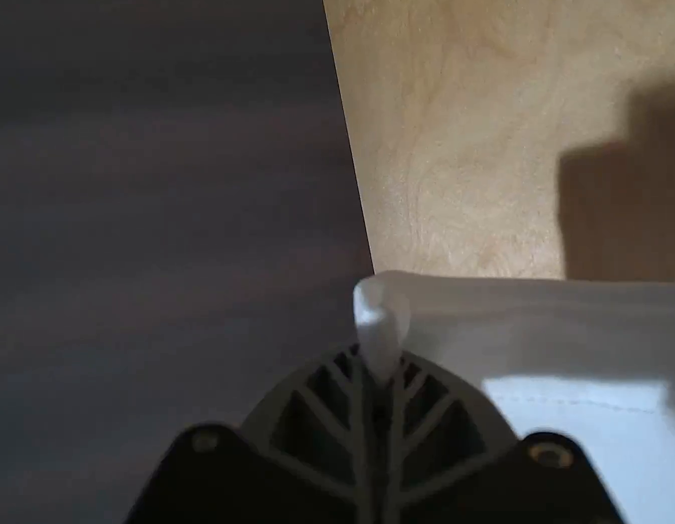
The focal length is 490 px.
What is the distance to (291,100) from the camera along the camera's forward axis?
78.7cm

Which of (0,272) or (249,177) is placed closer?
(0,272)

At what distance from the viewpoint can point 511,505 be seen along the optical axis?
2.59 inches

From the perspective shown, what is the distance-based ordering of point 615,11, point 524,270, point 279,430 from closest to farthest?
point 279,430
point 615,11
point 524,270

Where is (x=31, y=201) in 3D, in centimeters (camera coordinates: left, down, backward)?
(41.6, -7.7, -64.8)

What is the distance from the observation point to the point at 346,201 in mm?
830

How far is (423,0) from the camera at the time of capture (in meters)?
0.205

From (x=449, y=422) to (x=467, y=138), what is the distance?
0.457 ft

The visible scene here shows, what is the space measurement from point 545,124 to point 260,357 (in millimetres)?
672

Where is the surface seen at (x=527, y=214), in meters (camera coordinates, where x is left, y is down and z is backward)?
(-0.072, -0.017, -0.181)

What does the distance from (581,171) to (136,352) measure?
68.1cm

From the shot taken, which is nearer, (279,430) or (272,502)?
(272,502)

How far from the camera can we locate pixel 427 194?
237 mm

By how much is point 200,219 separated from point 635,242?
2.190ft

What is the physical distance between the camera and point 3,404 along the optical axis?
0.639 m

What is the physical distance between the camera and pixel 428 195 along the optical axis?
236 mm

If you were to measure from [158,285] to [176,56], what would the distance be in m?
0.344

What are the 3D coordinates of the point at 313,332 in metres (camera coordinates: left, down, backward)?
(0.040, 0.117, -0.810)

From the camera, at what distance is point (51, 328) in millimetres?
662

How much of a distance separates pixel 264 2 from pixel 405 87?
2.136ft

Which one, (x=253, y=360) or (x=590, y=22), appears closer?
(x=590, y=22)

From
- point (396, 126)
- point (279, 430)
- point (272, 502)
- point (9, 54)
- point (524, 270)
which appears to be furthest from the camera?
point (9, 54)

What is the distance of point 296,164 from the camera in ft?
2.603
